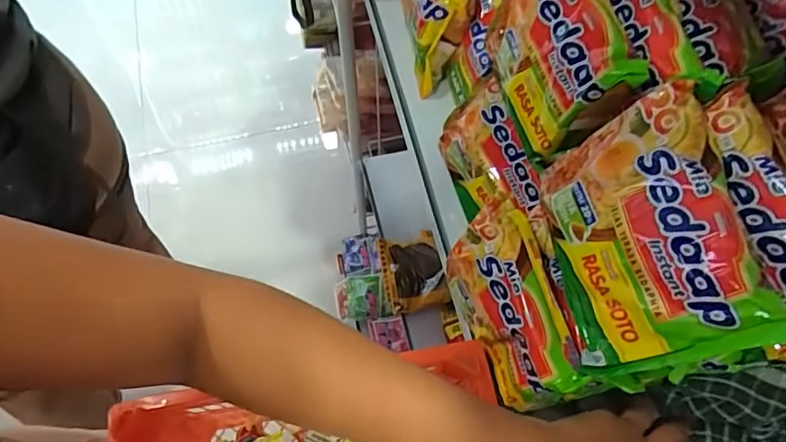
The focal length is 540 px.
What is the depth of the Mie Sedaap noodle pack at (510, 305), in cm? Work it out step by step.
Opposite edges: (476, 215), (551, 405)
Real size ≈ 14.0 cm
Size in the image = √((551 - 476)² + (405 - 215)²) = 204 px
Depth = focal length × real size / size in the image = 540 × 14.0 / 204 = 37.1 cm
